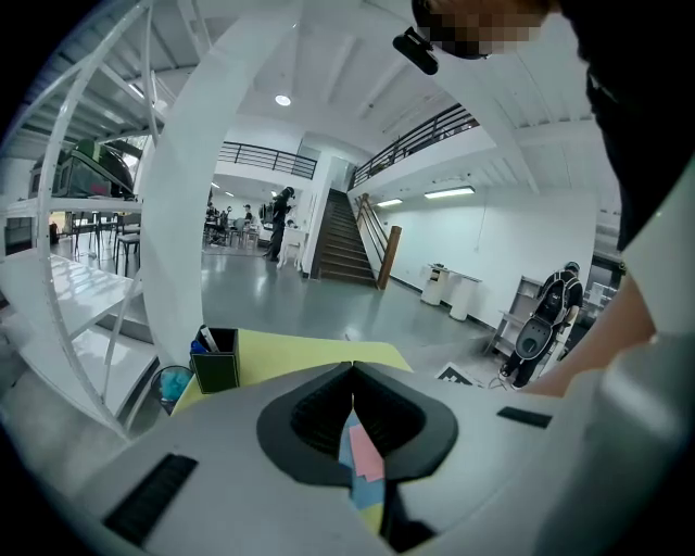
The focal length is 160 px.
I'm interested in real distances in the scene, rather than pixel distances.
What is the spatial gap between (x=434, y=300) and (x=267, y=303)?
2835 millimetres

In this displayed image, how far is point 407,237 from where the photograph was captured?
4.125 meters

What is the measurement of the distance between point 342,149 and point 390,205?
2614mm

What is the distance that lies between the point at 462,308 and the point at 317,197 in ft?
10.234

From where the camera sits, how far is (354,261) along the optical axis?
3332 mm

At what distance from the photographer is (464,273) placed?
2.763 metres

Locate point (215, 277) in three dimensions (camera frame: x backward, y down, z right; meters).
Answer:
(-1.713, -0.057, -1.671)

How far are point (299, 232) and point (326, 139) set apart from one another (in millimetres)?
4275

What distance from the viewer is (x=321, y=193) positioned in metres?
2.387

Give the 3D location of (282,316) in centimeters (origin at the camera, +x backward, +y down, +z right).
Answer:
(-139.7, 31.0, -60.1)

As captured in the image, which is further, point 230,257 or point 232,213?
point 232,213

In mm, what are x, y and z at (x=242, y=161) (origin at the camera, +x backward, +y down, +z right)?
(-4094, -3957, -3507)

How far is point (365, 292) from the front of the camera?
265.8cm

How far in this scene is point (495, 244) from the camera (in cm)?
225.0

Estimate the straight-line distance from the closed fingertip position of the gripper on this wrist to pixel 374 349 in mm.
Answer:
510

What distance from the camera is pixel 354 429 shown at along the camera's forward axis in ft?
0.862

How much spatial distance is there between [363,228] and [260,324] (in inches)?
144.58

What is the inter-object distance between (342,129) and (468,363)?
6.727m

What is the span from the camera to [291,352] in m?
0.452

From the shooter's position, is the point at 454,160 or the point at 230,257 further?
the point at 230,257

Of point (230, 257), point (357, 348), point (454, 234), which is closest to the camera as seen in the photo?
point (357, 348)

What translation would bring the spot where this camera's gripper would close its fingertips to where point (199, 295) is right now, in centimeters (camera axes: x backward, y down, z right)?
(-61.6, 2.4, -84.7)

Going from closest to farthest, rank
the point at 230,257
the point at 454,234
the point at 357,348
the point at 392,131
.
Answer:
the point at 357,348 → the point at 230,257 → the point at 454,234 → the point at 392,131

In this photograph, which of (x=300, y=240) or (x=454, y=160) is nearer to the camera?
(x=454, y=160)

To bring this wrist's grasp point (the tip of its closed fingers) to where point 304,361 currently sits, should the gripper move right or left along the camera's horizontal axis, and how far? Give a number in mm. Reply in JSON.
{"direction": "left", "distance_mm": 137}

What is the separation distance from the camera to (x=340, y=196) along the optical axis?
16.223 feet

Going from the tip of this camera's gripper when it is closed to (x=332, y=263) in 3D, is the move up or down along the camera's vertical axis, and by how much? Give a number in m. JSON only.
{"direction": "up", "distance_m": 0.392}
